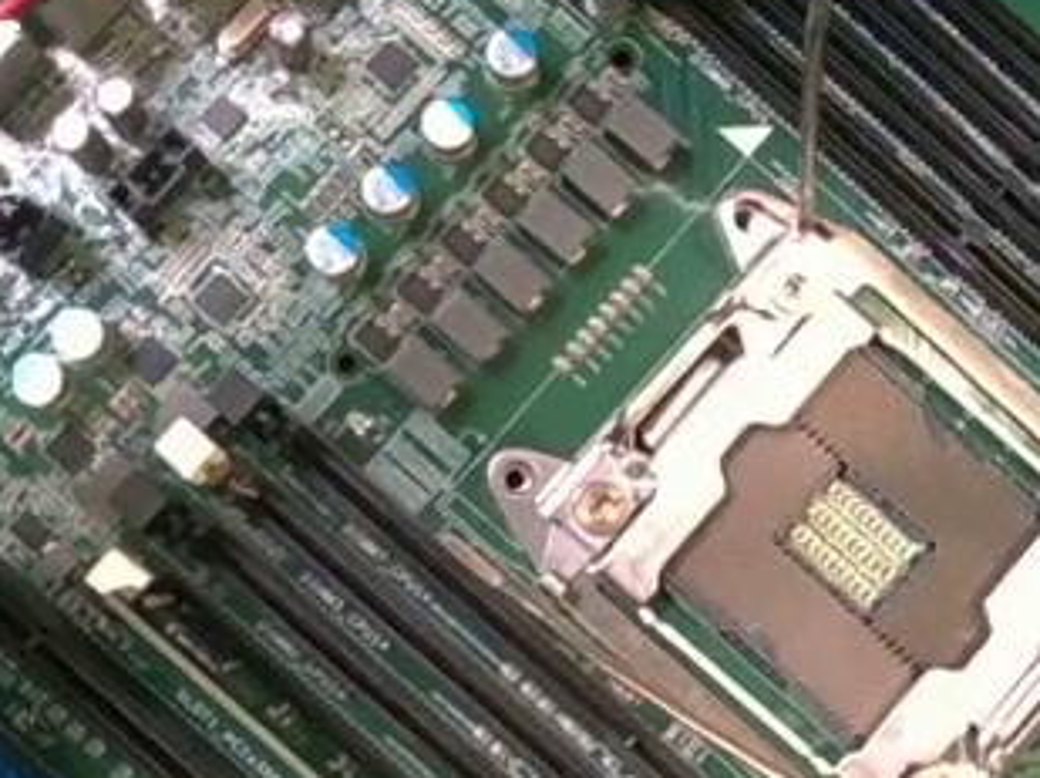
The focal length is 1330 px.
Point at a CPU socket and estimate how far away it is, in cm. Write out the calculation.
Location: (836, 543)
Edge pixels: (689, 724), (1002, 357)
Apparent span = sqrt((1002 - 689)^2 + (724 - 357)^2) = 482 px
Real span ≈ 7.8 cm
Distance from the camera = focal length * real span / apparent span = 1330 * 7.8 / 482 = 21.5 cm
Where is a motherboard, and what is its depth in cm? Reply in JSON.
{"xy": [314, 543], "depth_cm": 20.5}
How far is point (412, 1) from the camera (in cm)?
21.4
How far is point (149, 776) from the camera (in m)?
0.197
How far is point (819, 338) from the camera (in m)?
0.209
